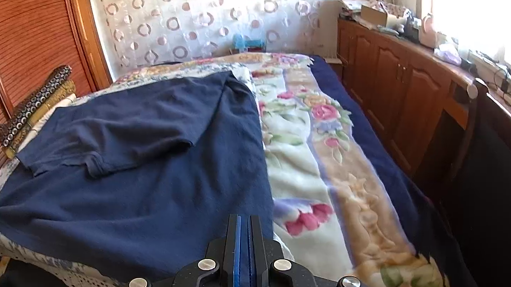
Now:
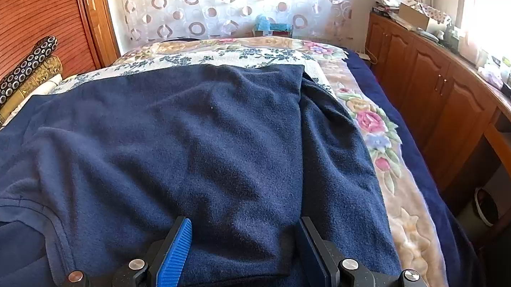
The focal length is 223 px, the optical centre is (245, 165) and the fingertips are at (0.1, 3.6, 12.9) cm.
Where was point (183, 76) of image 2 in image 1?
[160, 85]
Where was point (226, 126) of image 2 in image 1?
[178, 102]
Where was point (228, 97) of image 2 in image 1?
[181, 91]
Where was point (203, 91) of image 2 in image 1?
[170, 90]
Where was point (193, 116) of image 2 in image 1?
[164, 101]
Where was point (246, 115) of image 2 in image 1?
[190, 97]
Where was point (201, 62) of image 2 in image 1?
[173, 77]
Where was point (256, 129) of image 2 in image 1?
[193, 102]
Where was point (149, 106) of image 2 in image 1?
[142, 102]
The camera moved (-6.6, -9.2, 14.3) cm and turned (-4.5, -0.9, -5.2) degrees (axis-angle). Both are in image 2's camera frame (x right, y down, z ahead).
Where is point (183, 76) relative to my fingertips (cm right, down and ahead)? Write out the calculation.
Match in image 1: (160, 85)
Lens distortion: too large to triangulate
Depth ≈ 21.1 cm
Right of the camera ≈ -6.5 cm
Down from the camera ≈ -9.2 cm
Offset = (right, down, depth) - fingertips = (-6.5, -9.2, 21.1) - (0.1, 3.6, 12.9) = (-6.6, -12.8, 8.2) cm
Is that point where the fingertips would close? no
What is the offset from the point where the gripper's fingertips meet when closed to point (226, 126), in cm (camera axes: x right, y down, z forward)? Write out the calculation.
Match in image 1: (178, 102)
Lens distortion: too large to triangulate
Depth ≈ 15.3 cm
Right of the camera = (x - centre x) * depth / focal length = (226 - 245) * 15.3 / 223 = -1.3 cm
Down from the camera = (y - centre y) * depth / focal length = (126 - 165) * 15.3 / 223 = -2.7 cm
Offset = (right, down, depth) - fingertips = (-1.3, -2.7, 15.3) - (0.1, 3.6, 12.9) = (-1.4, -6.3, 2.4) cm
Is that point where the fingertips would close? no
